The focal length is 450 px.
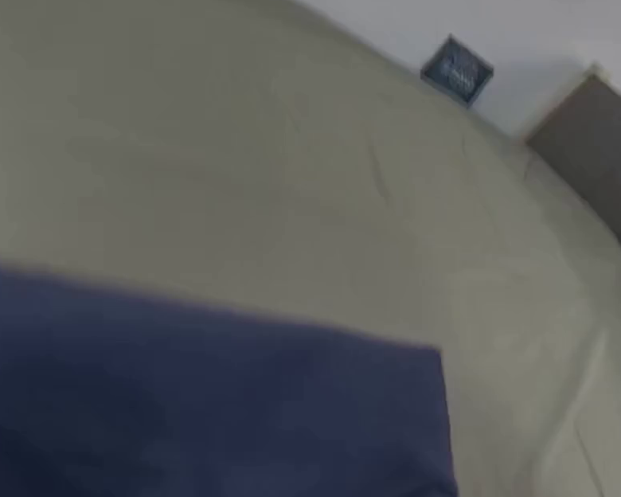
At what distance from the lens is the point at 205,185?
0.26 metres

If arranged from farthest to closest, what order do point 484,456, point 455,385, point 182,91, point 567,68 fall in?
point 567,68 → point 182,91 → point 455,385 → point 484,456

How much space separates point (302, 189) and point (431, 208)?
15.3 centimetres

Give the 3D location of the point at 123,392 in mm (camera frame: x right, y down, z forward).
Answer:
(-68, 46, 147)

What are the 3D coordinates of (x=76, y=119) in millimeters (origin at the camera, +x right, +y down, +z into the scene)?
(-136, -79, 242)

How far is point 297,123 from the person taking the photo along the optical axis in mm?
385

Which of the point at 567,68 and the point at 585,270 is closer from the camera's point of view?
the point at 585,270

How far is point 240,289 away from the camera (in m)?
0.21

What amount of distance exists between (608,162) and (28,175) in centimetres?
109.8

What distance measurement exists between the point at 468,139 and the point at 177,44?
49.8 cm

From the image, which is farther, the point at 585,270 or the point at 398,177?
the point at 585,270

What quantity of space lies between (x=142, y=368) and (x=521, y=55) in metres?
1.27

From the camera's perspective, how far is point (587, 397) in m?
0.33

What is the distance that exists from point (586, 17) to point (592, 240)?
760 mm

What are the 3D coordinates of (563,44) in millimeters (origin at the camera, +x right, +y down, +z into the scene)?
(660, -617, 1077)

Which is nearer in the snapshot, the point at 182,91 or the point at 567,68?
the point at 182,91

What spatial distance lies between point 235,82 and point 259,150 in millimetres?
101

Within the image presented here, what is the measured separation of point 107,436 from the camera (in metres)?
0.14

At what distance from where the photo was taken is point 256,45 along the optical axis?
0.48 meters

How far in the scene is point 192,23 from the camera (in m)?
0.44

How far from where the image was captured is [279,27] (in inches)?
23.35

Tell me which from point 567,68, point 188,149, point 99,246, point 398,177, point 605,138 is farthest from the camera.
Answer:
point 567,68

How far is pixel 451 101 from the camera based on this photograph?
936 millimetres
